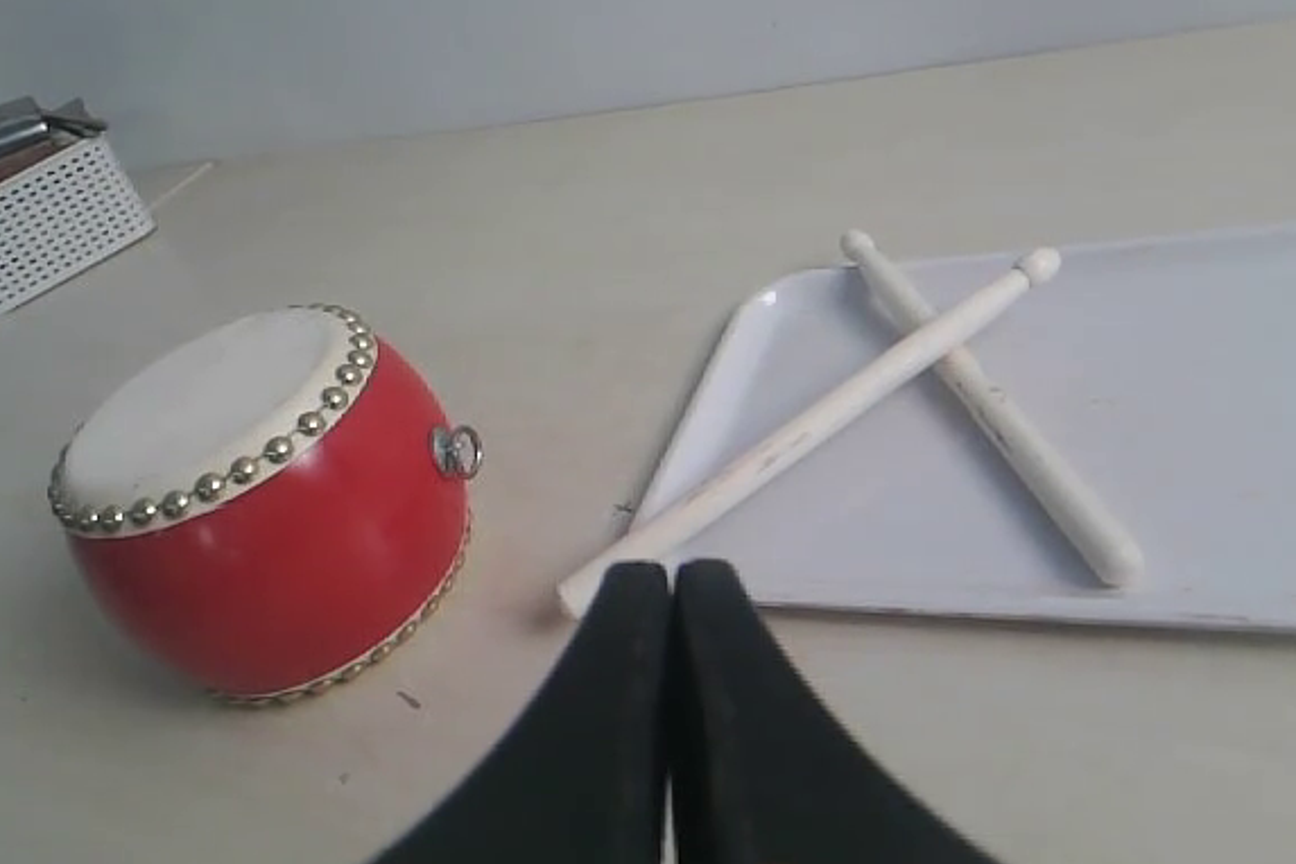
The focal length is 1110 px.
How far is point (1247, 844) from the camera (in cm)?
26.7
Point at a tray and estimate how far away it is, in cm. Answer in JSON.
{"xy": [1202, 372], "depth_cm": 39.3}
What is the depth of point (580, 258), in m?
0.638
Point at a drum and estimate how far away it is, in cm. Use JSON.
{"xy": [256, 503], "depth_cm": 36.6}
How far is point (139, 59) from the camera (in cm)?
100.9
